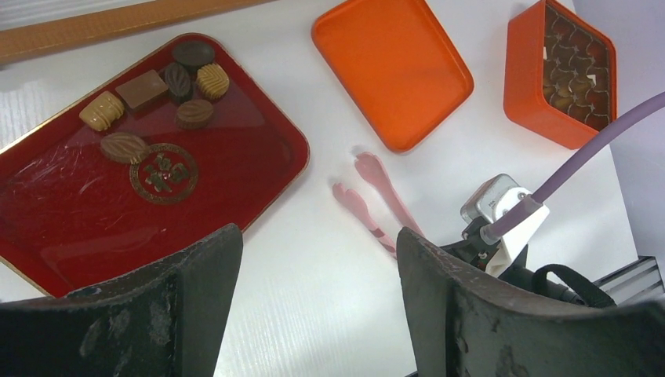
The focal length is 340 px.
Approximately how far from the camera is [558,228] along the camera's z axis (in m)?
0.52

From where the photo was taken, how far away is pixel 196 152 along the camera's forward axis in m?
0.32

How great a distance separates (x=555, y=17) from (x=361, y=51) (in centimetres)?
33.5

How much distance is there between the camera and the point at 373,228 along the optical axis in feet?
1.27

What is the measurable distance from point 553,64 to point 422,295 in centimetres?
55.0

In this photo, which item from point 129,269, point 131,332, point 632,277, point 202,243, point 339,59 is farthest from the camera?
point 632,277

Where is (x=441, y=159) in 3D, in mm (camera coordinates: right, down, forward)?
(145, -40, 443)

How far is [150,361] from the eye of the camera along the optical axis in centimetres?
7.5

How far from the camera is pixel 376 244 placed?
385 millimetres

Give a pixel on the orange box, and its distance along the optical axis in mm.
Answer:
(561, 71), 514 mm

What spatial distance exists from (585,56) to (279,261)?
0.58 m

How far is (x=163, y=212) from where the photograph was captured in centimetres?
29.7

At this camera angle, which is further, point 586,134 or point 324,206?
point 586,134

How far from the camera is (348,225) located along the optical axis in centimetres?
37.4

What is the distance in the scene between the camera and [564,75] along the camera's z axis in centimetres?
51.5

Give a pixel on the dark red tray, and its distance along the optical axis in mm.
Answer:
(235, 165), 329 mm

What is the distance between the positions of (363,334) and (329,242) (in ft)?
0.35

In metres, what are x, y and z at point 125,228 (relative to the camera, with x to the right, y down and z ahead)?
(-0.174, 0.032, 0.283)

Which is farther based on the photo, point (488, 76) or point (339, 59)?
point (488, 76)
